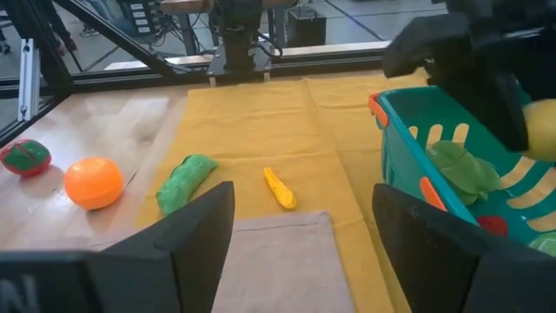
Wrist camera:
The green vegetable lies ahead of the gripper tips, along the gripper axis, by 0.168 meters.
Laterally, the orange fruit lies away from the gripper tips by 0.196 meters to the left.
The fingertips would draw even with the orange fruit after a forward move of 0.157 meters.
Measured left/right from the fingertips, the green vegetable sits 0.107 meters to the left.
